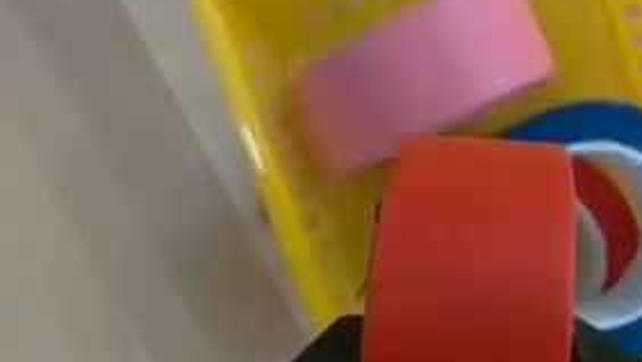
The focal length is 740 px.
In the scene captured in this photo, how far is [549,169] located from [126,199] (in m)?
0.155

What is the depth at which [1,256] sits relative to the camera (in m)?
0.227

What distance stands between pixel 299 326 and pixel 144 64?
8.8 centimetres

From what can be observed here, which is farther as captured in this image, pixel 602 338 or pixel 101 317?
pixel 101 317

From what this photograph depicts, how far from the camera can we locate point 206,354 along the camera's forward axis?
0.223 m

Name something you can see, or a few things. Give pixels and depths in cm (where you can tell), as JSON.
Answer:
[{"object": "pink roll", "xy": [422, 62]}, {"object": "blue roll", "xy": [640, 212], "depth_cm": 15.7}, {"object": "red tape roll", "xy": [465, 335], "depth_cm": 8.4}]

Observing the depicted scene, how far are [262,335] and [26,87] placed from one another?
0.327 ft

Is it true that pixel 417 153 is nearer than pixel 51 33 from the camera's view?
Yes

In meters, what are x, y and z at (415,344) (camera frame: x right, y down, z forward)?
(0.011, 0.019, 0.084)

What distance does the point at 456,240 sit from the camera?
88mm

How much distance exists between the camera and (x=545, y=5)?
210mm

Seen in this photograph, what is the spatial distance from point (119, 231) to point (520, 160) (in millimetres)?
154

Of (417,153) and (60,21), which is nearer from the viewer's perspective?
(417,153)

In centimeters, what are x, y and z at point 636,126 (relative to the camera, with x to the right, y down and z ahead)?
(6.7, -1.2, 15.2)

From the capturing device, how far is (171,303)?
0.224 m

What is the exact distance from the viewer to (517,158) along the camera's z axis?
98 mm

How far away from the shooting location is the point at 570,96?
0.681 feet

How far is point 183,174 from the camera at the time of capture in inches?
8.78
